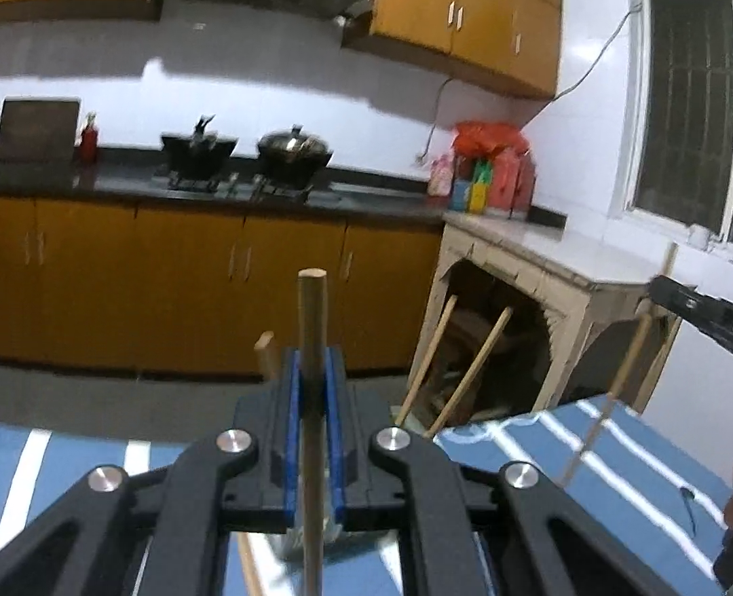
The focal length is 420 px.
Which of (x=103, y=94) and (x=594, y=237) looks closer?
(x=103, y=94)

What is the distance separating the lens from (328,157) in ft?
5.23

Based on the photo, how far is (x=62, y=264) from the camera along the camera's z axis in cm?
114.9

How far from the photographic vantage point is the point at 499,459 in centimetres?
56.6

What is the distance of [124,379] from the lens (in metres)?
1.43

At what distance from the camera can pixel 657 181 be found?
156.3 centimetres

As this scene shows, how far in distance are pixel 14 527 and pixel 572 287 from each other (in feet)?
3.95

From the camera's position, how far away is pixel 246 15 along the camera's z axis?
152.3 centimetres

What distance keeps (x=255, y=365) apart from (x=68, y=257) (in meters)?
0.83

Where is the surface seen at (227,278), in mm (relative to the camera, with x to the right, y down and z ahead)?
(-491, -65, 1416)

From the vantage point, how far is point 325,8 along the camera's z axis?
4.943ft

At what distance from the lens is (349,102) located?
1.88 meters

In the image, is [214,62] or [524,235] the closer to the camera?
[524,235]

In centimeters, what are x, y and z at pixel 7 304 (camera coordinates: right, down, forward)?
(-130.1, 6.2, 110.7)

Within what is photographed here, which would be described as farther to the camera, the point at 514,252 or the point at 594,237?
the point at 594,237

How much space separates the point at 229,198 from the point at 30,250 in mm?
746

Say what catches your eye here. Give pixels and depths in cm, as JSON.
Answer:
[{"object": "wooden chopstick", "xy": [311, 398], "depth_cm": 10.4}]

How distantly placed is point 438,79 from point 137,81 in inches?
60.11
